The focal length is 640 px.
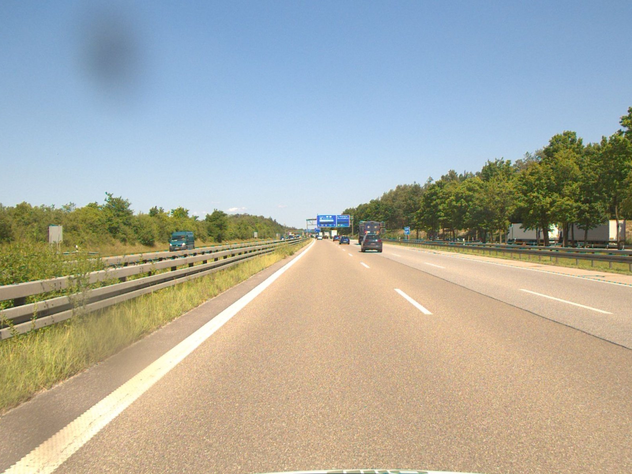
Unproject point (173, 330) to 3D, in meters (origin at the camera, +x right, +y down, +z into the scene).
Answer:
(-2.24, 1.40, 10.17)

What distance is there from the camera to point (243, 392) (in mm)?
6170

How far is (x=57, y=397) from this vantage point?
20.0 feet

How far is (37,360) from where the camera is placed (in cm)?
653

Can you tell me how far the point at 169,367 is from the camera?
24.1 ft

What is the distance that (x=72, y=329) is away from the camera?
7.44 m

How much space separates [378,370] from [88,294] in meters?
3.91

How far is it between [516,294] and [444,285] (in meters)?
2.91

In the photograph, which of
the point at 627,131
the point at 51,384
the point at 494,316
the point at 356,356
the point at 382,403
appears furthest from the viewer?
the point at 627,131

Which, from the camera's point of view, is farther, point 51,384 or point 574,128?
point 574,128

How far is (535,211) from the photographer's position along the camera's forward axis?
65889 millimetres

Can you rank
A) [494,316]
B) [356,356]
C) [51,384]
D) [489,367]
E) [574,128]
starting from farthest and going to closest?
1. [574,128]
2. [494,316]
3. [356,356]
4. [489,367]
5. [51,384]

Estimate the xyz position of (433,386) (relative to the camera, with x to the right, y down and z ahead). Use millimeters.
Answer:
(1194, 1448, 6424)

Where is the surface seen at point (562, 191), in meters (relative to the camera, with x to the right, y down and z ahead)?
(26.02, -4.57, 66.37)

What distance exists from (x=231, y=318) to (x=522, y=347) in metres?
5.32

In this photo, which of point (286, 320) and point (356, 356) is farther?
point (286, 320)

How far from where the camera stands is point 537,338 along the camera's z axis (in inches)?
366

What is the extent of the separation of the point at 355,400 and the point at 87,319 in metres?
4.19

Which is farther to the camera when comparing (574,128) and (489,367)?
(574,128)

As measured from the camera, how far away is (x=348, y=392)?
20.2 feet

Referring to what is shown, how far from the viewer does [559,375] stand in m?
6.83

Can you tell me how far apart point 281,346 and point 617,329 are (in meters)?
5.54

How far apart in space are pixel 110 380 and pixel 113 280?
14.2ft
